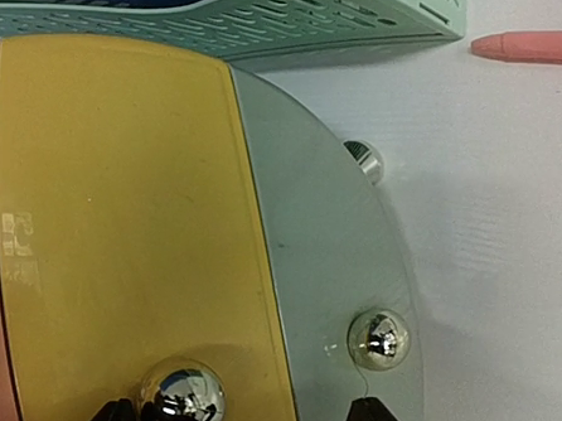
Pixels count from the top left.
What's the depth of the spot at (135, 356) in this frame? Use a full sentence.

The estimated depth of the spot at (135, 356) from the camera is 9.9 centimeters.

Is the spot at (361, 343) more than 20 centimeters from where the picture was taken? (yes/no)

No.

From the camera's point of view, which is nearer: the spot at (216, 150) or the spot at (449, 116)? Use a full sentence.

In the depth comparison of the spot at (216, 150) and the spot at (449, 116), the closer one is the spot at (216, 150).

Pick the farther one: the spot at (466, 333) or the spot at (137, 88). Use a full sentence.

Of the spot at (466, 333) and the spot at (137, 88), the more distant from the viewpoint is the spot at (466, 333).

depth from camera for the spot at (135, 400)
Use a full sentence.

The spot at (135, 400) has a depth from the camera of 9.6 centimeters.

